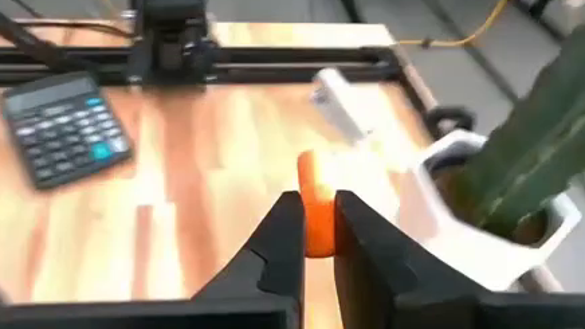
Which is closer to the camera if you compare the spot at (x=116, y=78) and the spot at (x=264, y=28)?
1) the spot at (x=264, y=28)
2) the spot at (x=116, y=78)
2) the spot at (x=116, y=78)
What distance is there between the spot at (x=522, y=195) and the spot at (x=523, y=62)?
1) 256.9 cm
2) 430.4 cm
1) 256.9 cm
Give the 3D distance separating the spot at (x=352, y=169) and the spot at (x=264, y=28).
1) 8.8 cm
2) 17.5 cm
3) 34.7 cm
3) 34.7 cm
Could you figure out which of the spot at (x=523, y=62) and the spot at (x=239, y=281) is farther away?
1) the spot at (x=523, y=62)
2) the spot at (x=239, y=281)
1) the spot at (x=523, y=62)
